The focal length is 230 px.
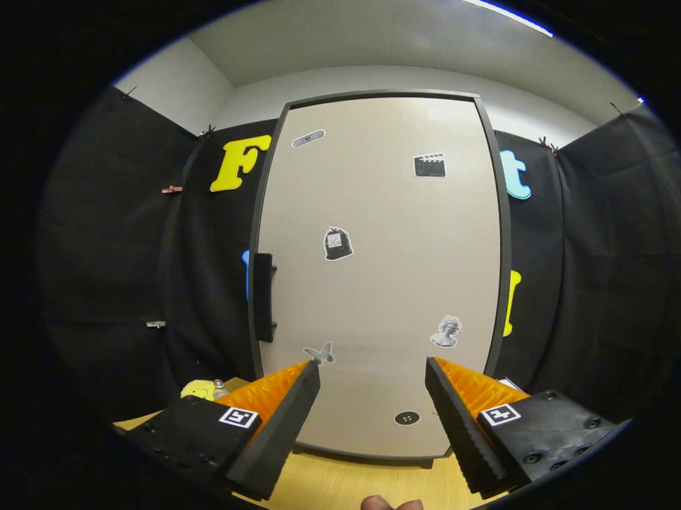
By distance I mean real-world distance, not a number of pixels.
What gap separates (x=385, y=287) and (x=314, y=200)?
0.174m

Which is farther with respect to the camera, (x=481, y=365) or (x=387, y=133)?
(x=387, y=133)

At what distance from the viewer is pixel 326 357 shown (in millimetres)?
310

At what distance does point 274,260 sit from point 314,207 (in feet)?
0.352

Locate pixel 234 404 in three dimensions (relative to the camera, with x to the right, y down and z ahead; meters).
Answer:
(-0.055, 0.080, 0.080)

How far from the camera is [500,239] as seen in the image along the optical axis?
0.252m

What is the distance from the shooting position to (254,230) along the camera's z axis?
35.6 centimetres

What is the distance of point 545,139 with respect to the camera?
722 millimetres

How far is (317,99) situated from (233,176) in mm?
656

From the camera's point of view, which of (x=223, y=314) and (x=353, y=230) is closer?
(x=353, y=230)

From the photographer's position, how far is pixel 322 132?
342 mm

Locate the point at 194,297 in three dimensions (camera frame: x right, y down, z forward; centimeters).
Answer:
(-62.6, 19.5, 83.1)

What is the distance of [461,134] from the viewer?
27.6cm

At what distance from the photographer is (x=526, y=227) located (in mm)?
738

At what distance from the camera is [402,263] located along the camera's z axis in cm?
28.9

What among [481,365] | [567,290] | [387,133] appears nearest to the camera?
[481,365]

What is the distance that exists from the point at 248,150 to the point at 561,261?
150.8cm
